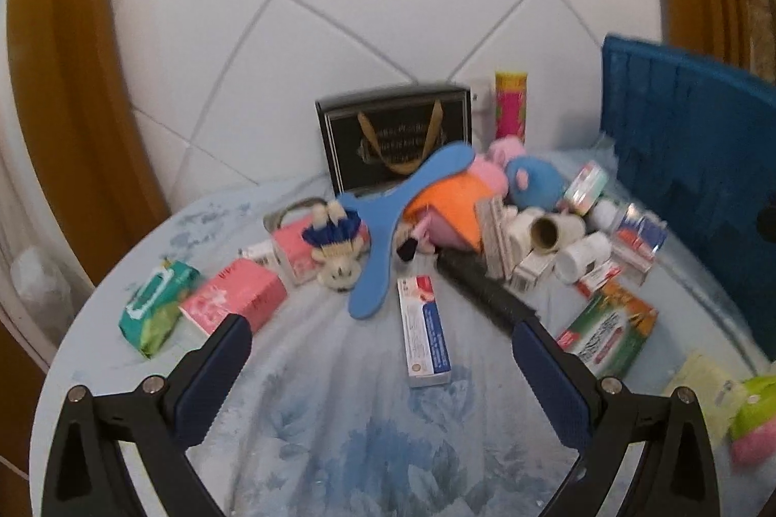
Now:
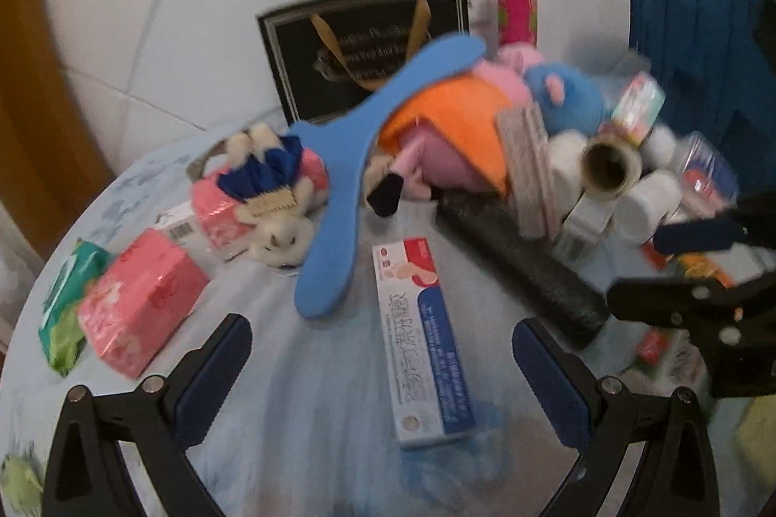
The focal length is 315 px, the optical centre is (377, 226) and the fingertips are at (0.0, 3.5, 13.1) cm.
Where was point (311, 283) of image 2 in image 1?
[360, 298]
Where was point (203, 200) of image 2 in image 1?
[288, 243]
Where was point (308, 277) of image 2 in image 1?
[357, 295]
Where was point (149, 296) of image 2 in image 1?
[251, 301]
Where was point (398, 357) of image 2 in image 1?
[411, 336]
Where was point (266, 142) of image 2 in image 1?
[339, 214]
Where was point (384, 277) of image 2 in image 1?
[404, 296]
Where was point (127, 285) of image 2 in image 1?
[232, 292]
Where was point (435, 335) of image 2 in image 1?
[431, 325]
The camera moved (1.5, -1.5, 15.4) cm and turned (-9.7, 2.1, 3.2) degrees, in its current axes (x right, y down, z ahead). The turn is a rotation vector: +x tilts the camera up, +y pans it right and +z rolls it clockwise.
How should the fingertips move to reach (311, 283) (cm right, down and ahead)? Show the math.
Same point in image 1: (360, 298)
Lens distortion: small
With the camera's turn undone = (360, 298) rotated by (9.7, -2.1, -3.2) degrees = (351, 245)
Parallax in x = 351 - 311 = 40 px
Pixels from centre = 351 - 377 = -26 px
Depth = (focal length * move right - pixels from centre * move ahead) / parallax = (315 * 1.5 - (-26) * 15.4) / 40 = (472.5 - (-400.4)) / 40 = 872.9 / 40 = 21.8 cm
Right of the camera = (x - centre x) * depth / focal length = (311 - 377) * 21.8 / 315 = -4.6 cm
Down from the camera = (y - centre y) * depth / focal length = (283 - 226) * 21.8 / 315 = 3.9 cm
Offset = (right, down, depth) - fingertips = (-4.6, 3.9, 21.8) - (0.0, 3.5, 13.1) = (-4.6, 0.4, 8.7) cm
If I closed now, would that point be between the fingertips? no
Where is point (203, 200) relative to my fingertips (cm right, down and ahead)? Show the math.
Same point in image 1: (288, 243)
Lens distortion: too large to triangulate
Depth by eye: about 23.1 cm
Right of the camera: about -14.4 cm
Down from the camera: about -2.1 cm
Offset = (right, down, depth) - fingertips = (-14.4, -2.1, 23.1) - (0.0, 3.5, 13.1) = (-14.4, -5.6, 10.0) cm
If I closed now, would that point be between the fingertips? no
